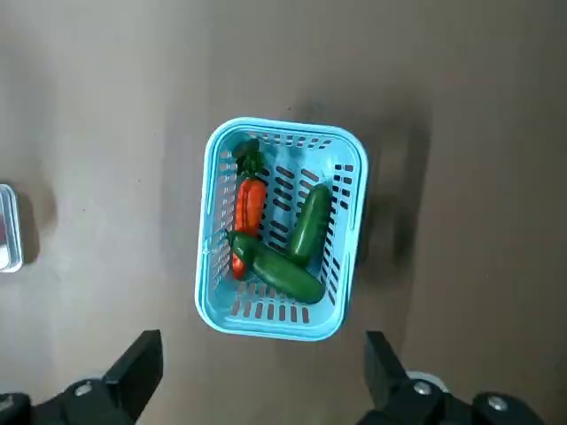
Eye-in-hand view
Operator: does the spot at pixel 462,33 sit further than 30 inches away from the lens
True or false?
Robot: false
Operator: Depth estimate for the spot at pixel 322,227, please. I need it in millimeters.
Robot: 544 millimeters
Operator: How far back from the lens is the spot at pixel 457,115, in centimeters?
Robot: 55.4 centimeters
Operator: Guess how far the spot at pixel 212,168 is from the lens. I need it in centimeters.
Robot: 41.7 centimeters
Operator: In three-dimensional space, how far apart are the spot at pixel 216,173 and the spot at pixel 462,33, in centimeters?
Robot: 44.7 centimeters
